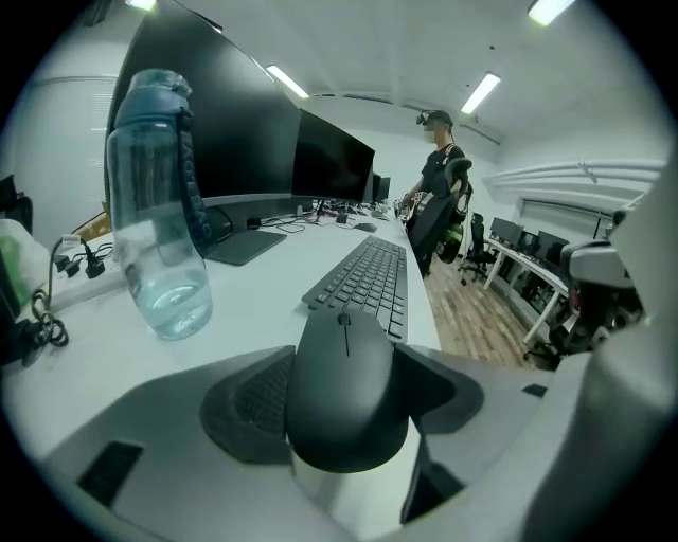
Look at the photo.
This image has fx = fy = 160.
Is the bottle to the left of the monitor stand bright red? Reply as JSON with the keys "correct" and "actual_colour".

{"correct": false, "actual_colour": "translucent blue"}

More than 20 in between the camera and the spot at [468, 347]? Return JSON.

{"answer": true}

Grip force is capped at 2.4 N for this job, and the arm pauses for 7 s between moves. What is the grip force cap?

2.4 N

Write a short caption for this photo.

Gripper holding a mouse at an office desk

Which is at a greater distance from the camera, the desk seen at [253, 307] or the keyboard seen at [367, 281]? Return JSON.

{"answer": "keyboard"}

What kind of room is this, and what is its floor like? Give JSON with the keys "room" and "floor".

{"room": "office or lab with computer desks", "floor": "wood-look planks"}

